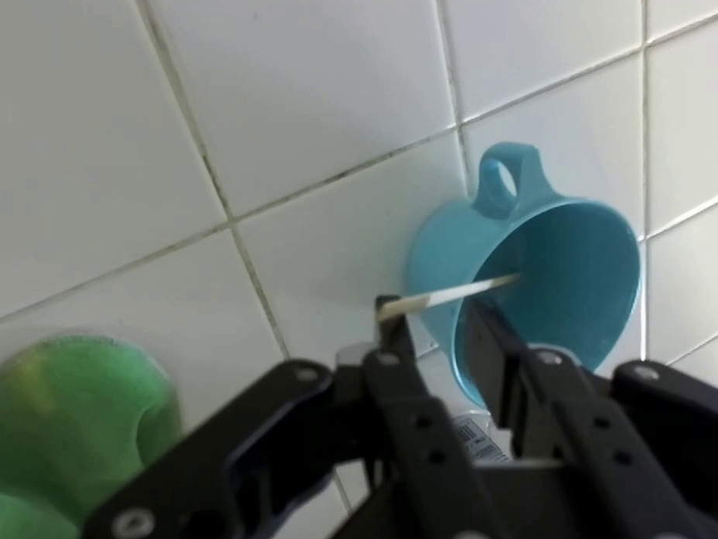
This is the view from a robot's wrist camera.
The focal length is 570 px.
Estimate how far the spot at [249, 97] lies from the blue two-handled cup located at [445, 248] in the physical scene. In centimeters, please. Format: JSON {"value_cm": 10.1}
What's the range from the camera to the spot at [249, 97], in centimeters? Format: JSON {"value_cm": 21.5}
Depth to the thin stick located at [455, 295], please. In centimeters, please. Format: JSON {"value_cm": 22.0}
How far does the camera sit from the spot at [704, 72], in centimeters? Format: JSON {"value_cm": 31.3}
Can you tell how far the blue two-handled cup located at [445, 248] is from the camera, in centimeters? Format: JSON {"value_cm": 24.2}
Is the distance from the camera to the spot at [356, 334] smaller than the distance from the camera to the spot at [308, 140]? Format: JSON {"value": false}
